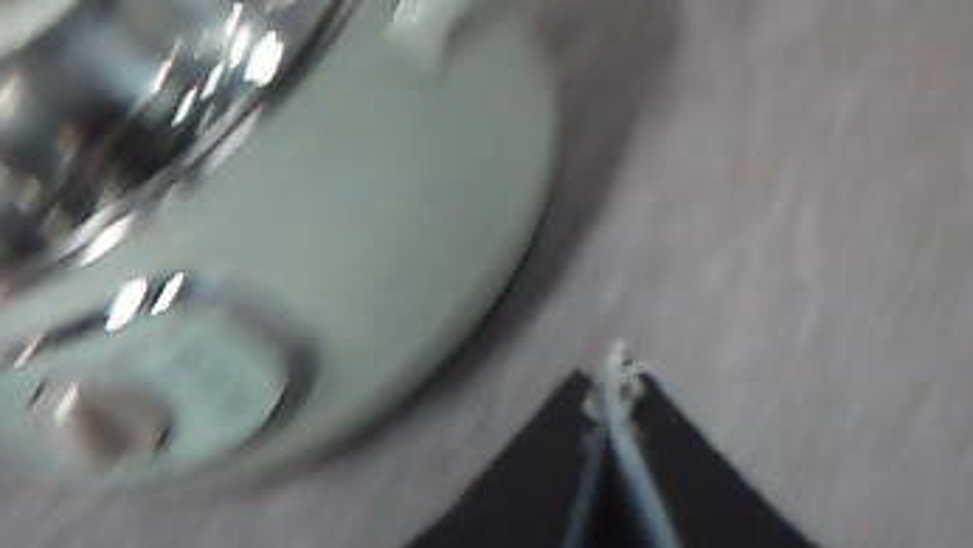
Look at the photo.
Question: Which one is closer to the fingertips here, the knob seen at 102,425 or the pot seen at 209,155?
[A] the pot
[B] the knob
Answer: [A]

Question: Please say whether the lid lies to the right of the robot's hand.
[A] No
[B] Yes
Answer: [A]

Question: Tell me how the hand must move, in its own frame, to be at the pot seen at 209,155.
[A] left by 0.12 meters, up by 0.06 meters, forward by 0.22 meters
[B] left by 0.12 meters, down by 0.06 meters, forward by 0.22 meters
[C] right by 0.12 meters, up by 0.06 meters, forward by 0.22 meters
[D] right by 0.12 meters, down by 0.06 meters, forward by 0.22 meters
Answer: [B]

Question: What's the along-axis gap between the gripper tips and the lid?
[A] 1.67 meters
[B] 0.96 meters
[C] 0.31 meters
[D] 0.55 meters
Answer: [C]

